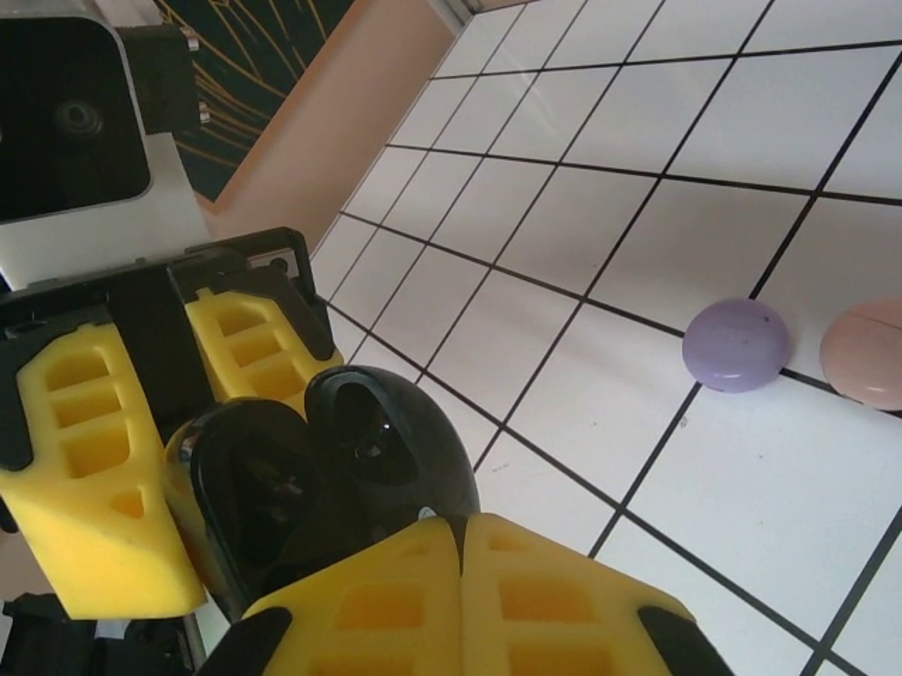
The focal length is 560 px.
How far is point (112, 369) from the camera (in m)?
0.113
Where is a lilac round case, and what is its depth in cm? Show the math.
Location: (737, 338)
Edges: (736, 299), (736, 392)
Size in the image = 392 - 299 = 93 px
Real size ≈ 4.8 cm
Depth = focal length * real size / size in the image = 560 * 4.8 / 93 = 28.9 cm
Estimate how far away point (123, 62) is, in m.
0.115
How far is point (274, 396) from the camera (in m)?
0.116
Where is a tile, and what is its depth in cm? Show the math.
Location: (771, 482)
Edges: (723, 573), (833, 395)
Size in the image = sqrt((833 - 723)^2 + (573 - 395)^2) = 209 px
Real size ≈ 9.5 cm
Depth = focal length * real size / size in the image = 560 * 9.5 / 209 = 25.5 cm
